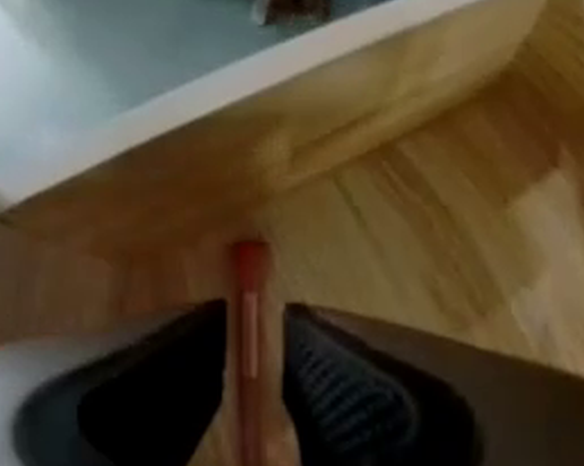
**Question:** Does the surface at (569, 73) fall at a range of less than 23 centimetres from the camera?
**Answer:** Yes

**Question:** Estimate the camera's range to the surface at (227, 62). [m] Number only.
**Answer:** 0.888

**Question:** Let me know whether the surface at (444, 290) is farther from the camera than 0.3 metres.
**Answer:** No

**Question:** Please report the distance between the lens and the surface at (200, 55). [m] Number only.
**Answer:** 0.892

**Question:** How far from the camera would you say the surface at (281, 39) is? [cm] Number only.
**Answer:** 89.1

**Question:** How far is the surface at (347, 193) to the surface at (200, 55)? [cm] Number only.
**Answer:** 91.4

